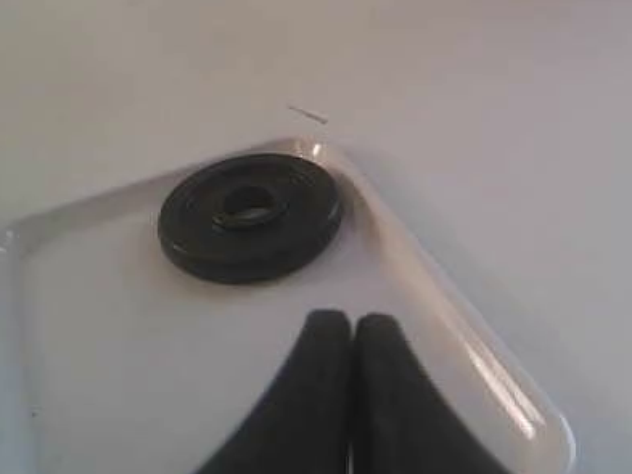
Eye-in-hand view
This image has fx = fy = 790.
The point at <409, 320> is how far from the camera? Answer in centimetres.
Answer:
35.6 centimeters.
The point at <534, 391> is how far from the camera? Answer in centimetres.
Answer:
31.8 centimeters.
The point at <153, 21> is how far from the camera? Answer in centimetres.
Answer:
63.9 centimeters.
The point at <153, 365> is how far from the camera? Answer in centimetres.
Answer:
35.8 centimeters.
The point at <402, 8> is how far from the camera? Answer in centimetres.
Answer:
60.0 centimeters.
